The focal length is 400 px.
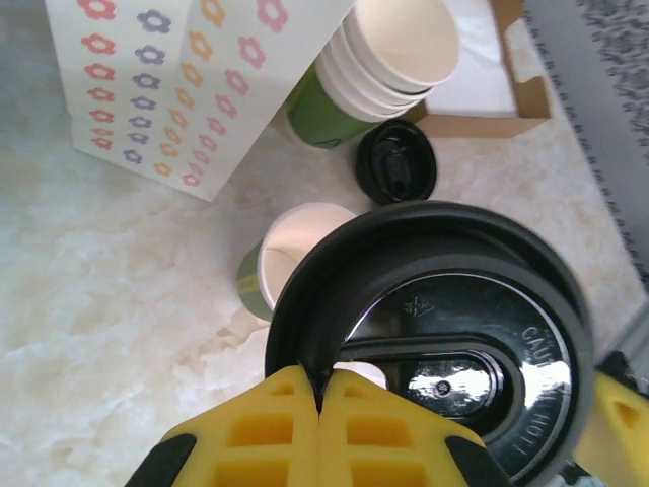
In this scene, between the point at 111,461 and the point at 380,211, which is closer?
the point at 380,211

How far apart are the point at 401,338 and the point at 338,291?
0.020 meters

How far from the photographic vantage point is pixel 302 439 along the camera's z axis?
62 mm

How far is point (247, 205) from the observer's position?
0.356m

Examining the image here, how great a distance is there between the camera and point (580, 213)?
1.903 feet

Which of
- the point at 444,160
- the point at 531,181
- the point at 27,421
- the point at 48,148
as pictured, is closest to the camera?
the point at 27,421

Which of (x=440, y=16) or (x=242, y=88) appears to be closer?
(x=242, y=88)

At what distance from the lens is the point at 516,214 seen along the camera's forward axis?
51.6cm

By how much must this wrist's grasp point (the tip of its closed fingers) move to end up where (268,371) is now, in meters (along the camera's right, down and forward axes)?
(-0.014, -0.002, 0.009)

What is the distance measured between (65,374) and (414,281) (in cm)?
28.2

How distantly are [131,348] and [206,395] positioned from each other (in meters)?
0.068

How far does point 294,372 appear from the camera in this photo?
0.288 feet

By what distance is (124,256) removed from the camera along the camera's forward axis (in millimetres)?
305

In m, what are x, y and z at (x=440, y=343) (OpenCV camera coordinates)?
(0.030, 0.024, 0.098)

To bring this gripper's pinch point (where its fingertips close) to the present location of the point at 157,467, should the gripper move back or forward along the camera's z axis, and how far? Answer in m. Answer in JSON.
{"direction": "back", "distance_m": 0.039}

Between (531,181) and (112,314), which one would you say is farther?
(531,181)

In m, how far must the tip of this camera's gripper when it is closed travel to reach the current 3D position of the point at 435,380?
0.032

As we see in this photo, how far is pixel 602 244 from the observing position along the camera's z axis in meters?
0.591

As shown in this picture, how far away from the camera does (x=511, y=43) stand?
0.579 metres

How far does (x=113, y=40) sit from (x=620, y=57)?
2.338ft

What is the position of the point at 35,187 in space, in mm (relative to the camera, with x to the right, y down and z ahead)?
(-205, -43, 287)

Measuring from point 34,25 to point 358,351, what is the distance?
367 mm

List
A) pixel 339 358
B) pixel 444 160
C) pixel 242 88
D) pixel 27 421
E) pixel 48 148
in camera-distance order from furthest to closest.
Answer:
pixel 444 160 > pixel 48 148 > pixel 27 421 > pixel 242 88 > pixel 339 358

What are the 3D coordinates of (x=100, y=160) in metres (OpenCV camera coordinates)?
(-0.169, -0.067, 0.309)

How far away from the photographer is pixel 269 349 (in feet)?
0.334

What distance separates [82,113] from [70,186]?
7.4 centimetres

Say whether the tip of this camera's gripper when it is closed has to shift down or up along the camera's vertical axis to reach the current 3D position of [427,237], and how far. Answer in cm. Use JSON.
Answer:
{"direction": "up", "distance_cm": 3.6}
